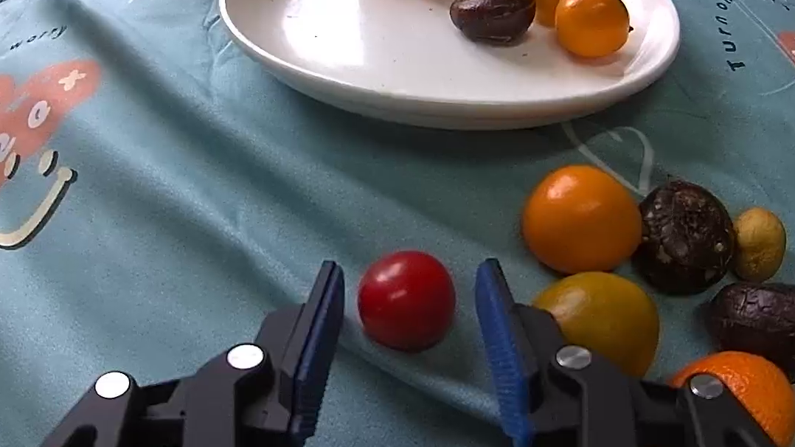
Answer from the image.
Q1. If a person looks straight into the lens, is the round red cherry tomato at pixel (407,289) on their left side relative to the yellowish fruit at pixel (603,313)? Answer in JSON.
A1. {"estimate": "no"}

Q2. Which side of centre, left or right, is the only one the yellowish fruit at pixel (603,313) is absent from? Answer in JSON.
A2. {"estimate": "left"}

